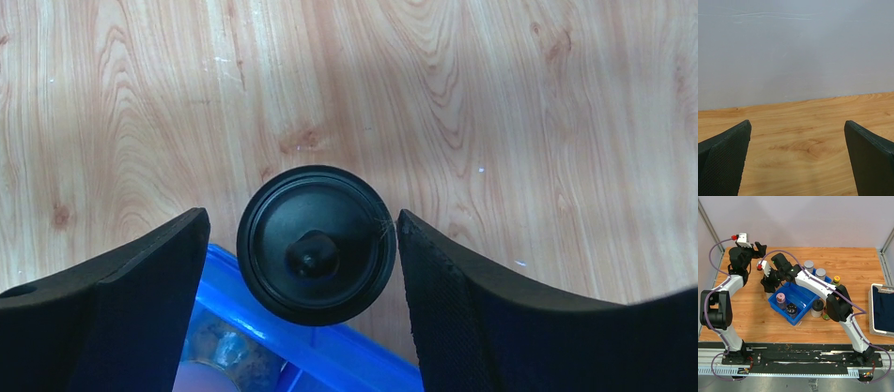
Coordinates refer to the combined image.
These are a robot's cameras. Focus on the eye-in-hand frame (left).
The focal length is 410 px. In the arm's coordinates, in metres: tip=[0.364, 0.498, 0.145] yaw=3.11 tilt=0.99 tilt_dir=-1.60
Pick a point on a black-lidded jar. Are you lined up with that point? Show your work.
Black-lidded jar: pixel (315, 243)
Going straight down, the gripper lands at: (299, 217)
Offset right in the image ~ 0.005 m
Offset up in the image ~ -0.008 m
Image right, in the arm's axes = (cos(yaw), sin(yaw)) = (cos(3.11), sin(3.11)) = (-1.000, 0.032)
Image up, in the arm's axes = (-sin(yaw), cos(yaw)) = (-0.032, -1.000)
Move = offset right * image right + offset up * image up = 0.005 * (-1.000, 0.032) + (-0.008) * (-0.032, -1.000) = (-0.005, 0.008) m
Target = tip + move = (0.364, 0.498) + (-0.005, 0.008) = (0.359, 0.506) m
Distance to move = sqrt((-0.005)**2 + 0.008**2) = 0.009 m
Lined up (within 0.02 m)? 0.009 < 0.02, so yes
